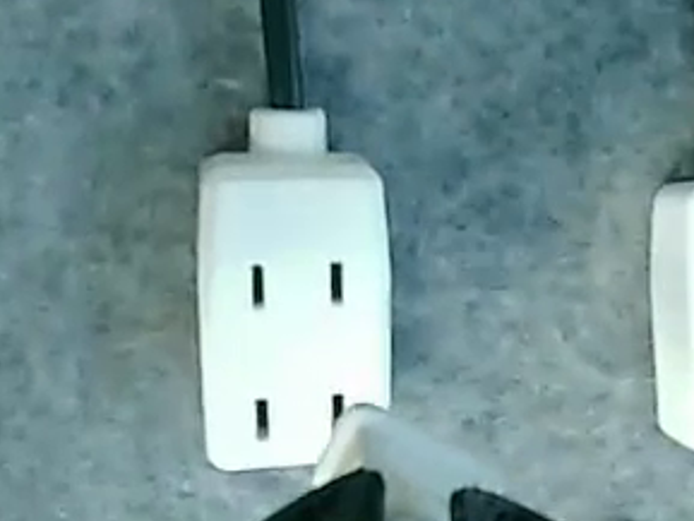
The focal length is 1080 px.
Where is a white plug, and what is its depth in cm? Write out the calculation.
Position in the image: (291, 212)
Edges: (294, 111), (294, 464)
Size in the image = 464 − 111 = 353 px
Physical size ≈ 5.6 cm
Distance = focal length × physical size / size in the image = 1080 × 5.6 / 353 = 17.1 cm
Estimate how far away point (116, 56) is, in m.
0.166
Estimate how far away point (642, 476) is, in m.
0.222
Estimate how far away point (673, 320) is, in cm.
19.7
